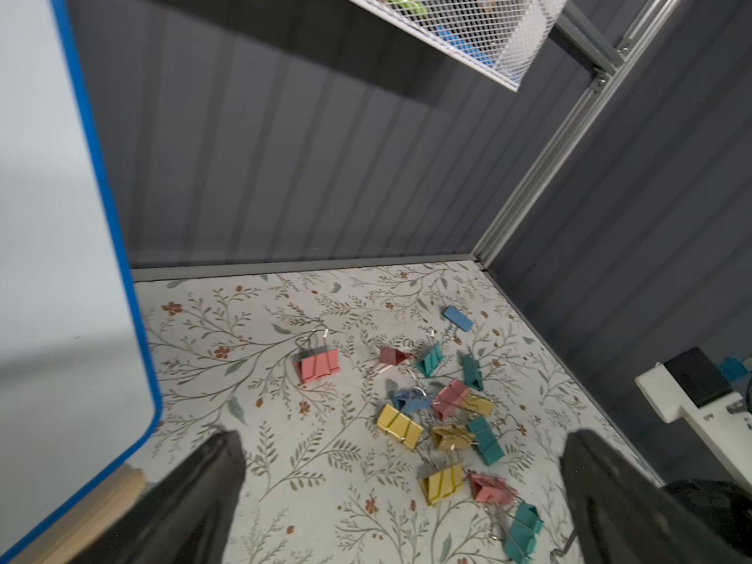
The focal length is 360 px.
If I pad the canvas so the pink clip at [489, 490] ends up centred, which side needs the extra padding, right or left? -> Right.
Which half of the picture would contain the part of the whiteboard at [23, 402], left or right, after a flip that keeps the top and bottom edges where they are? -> Right.
